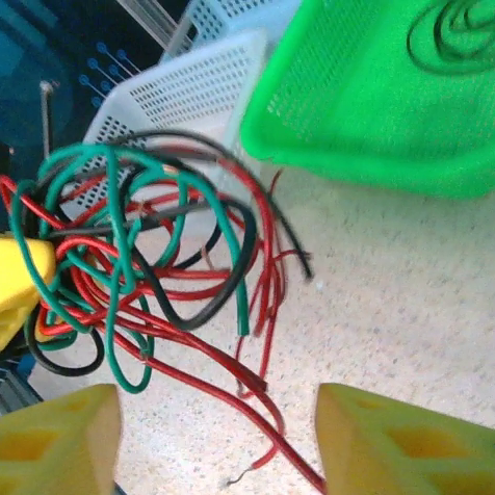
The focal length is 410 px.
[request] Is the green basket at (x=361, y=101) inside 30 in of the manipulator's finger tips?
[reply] Yes.
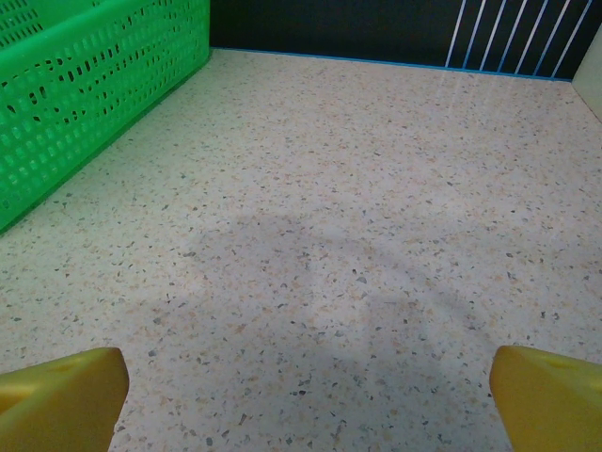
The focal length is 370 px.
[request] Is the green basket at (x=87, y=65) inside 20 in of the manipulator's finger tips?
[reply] Yes.
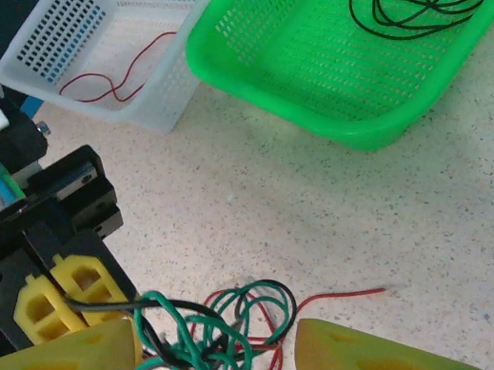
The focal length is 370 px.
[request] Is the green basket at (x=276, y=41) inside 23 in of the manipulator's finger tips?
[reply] Yes.
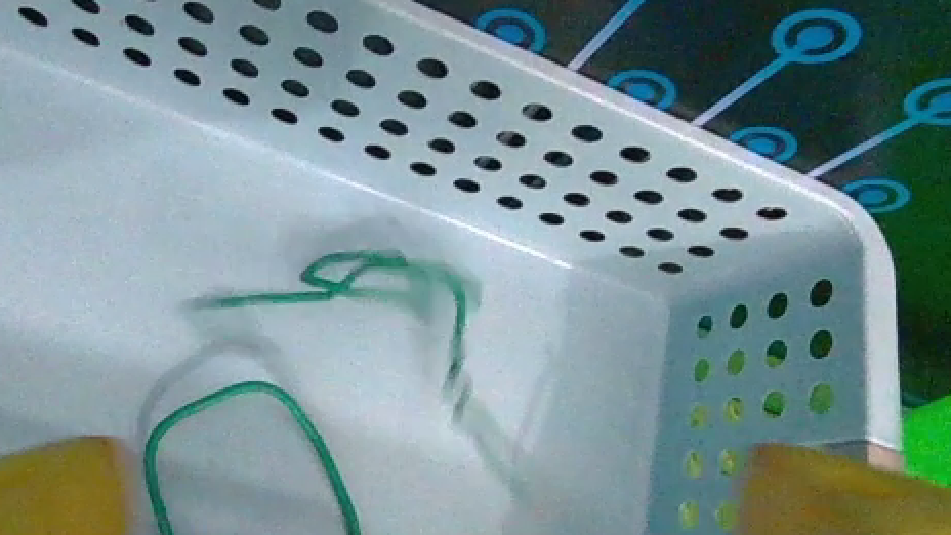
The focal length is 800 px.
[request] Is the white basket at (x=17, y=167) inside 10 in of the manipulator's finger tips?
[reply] Yes.
